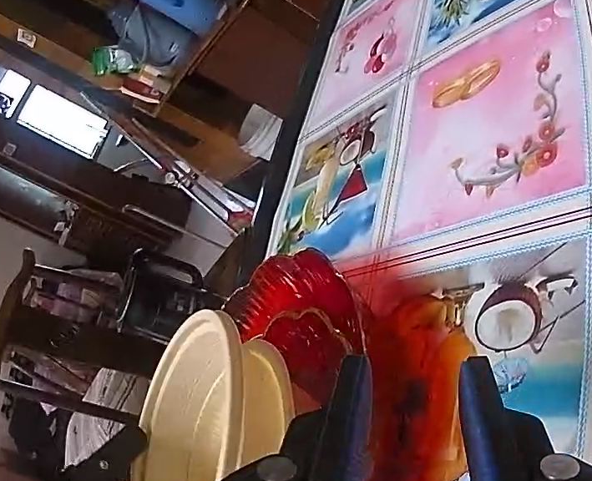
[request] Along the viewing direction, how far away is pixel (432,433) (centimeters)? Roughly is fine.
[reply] Somewhere near 20 centimeters.
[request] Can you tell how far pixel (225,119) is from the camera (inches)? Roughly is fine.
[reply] I'd estimate 88 inches.
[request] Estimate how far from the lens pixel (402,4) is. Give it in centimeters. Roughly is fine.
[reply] Around 41 centimeters.
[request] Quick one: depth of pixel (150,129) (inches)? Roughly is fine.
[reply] Somewhere near 92 inches.
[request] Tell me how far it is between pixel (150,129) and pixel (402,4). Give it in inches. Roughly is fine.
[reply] roughly 83 inches
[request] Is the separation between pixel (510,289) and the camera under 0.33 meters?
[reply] Yes.
